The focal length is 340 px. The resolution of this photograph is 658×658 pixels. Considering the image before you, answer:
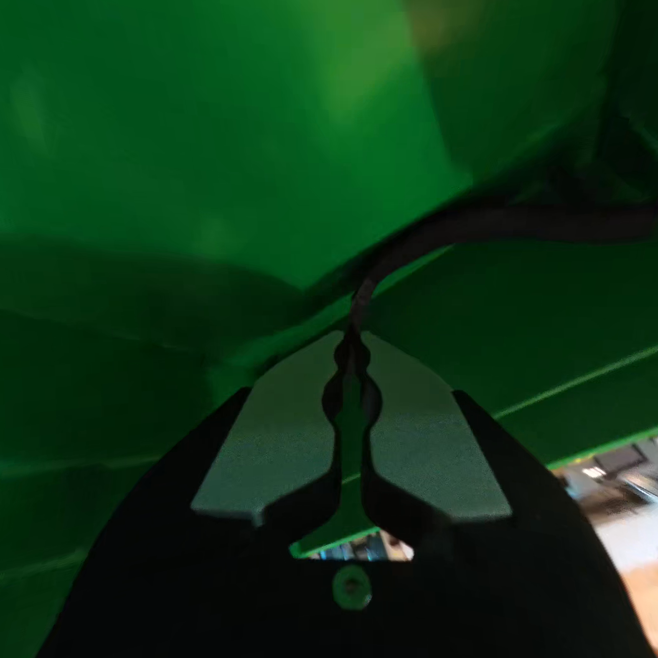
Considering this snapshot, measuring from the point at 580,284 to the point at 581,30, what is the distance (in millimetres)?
75

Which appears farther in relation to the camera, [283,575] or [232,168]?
[232,168]

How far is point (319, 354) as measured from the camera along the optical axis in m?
0.113

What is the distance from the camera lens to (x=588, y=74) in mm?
101

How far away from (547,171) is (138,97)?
0.442ft

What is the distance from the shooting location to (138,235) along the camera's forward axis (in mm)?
106

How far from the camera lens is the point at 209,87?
0.264ft

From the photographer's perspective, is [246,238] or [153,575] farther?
[246,238]

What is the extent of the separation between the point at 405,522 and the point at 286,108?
0.328 feet

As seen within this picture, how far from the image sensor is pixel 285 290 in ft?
0.481

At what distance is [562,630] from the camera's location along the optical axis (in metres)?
0.041

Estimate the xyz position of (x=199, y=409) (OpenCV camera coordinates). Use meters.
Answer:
(-0.057, 0.037, 0.153)

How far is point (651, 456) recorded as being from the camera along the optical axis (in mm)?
4361

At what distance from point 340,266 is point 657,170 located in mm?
109

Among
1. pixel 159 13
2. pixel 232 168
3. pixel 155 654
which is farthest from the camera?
pixel 232 168

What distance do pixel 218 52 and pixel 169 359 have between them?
115mm

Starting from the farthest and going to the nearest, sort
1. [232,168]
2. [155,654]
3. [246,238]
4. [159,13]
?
[246,238] > [232,168] > [159,13] > [155,654]

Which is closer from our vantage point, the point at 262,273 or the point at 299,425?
the point at 299,425

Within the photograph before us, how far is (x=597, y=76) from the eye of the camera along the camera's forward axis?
10.2 centimetres

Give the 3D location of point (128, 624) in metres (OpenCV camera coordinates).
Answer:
(-0.027, 0.041, 0.045)

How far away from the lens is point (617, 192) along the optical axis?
0.120m

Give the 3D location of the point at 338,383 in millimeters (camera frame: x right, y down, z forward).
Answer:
(3, 18, 105)
